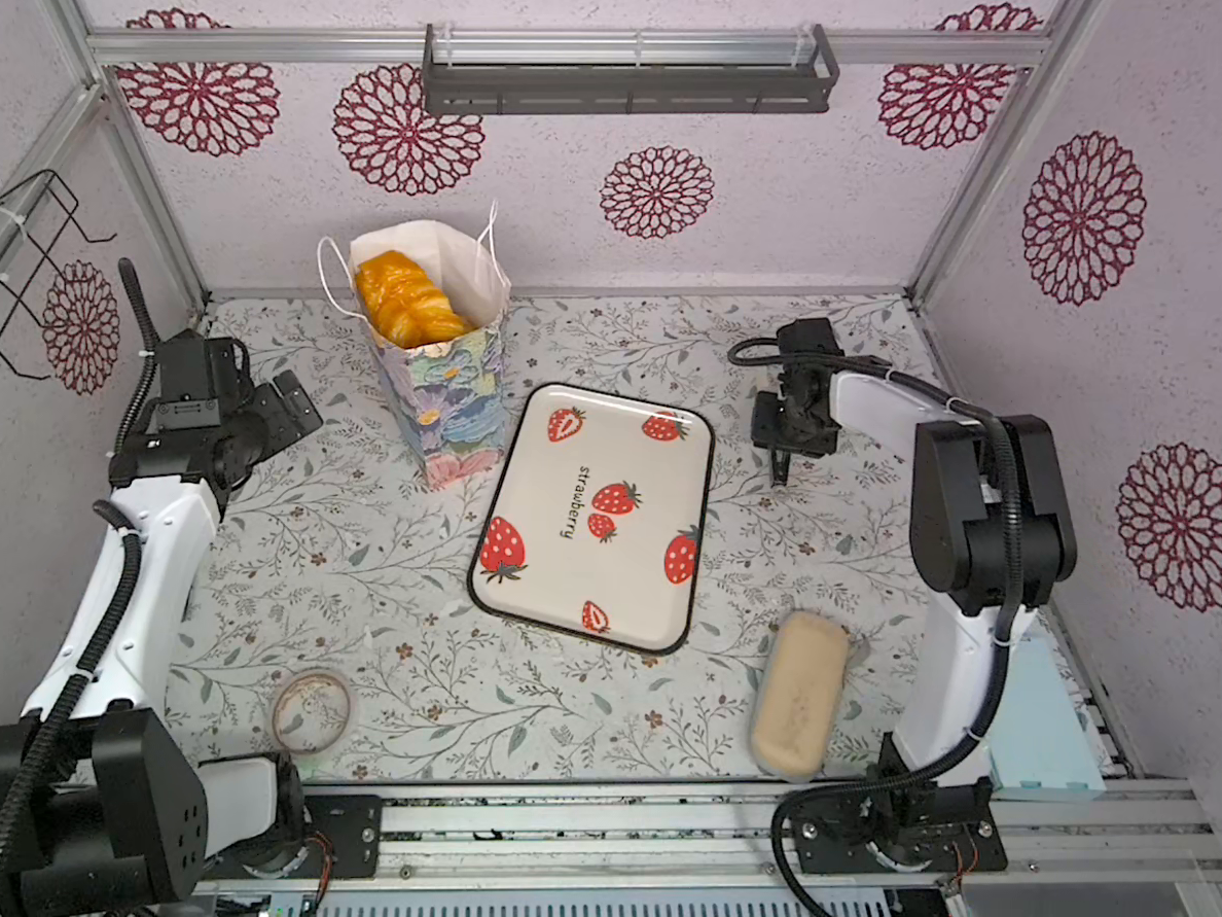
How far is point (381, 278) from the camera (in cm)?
94.4
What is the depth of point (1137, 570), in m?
0.85
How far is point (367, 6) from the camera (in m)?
0.93
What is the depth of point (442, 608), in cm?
91.4
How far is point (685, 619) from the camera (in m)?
0.89
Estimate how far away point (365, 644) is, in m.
0.89
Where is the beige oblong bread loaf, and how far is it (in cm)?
(804, 666), 83.8 cm
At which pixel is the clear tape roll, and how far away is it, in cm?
(315, 705), 84.3 cm
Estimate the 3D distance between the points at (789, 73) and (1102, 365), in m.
0.51
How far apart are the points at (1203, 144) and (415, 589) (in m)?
0.97
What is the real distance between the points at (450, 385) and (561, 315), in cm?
38.0
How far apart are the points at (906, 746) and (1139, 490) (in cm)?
44.7
